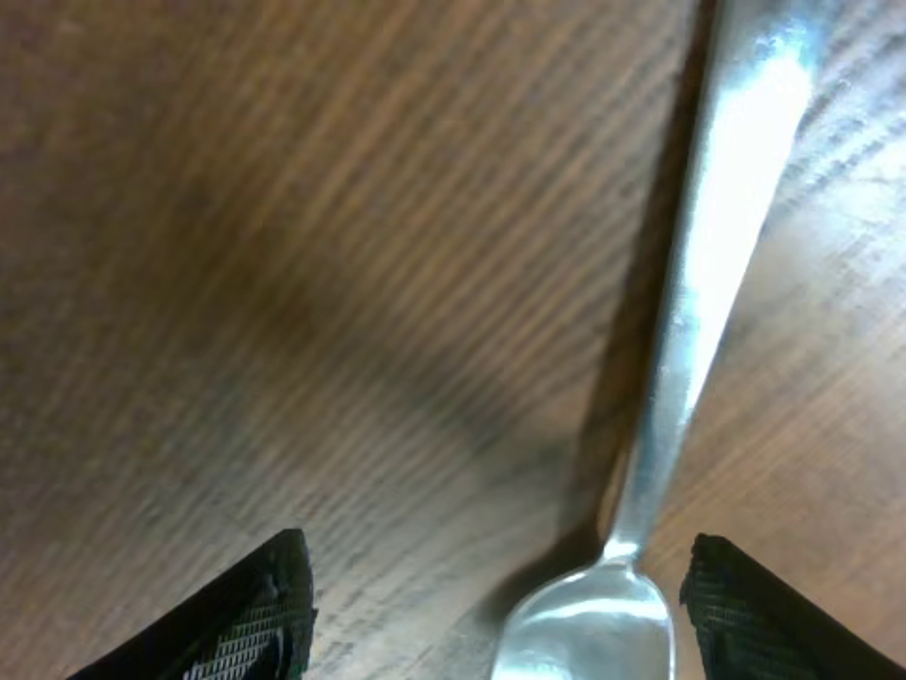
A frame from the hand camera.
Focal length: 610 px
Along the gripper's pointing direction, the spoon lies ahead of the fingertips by 1.3 centimetres.
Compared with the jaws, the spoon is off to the right.
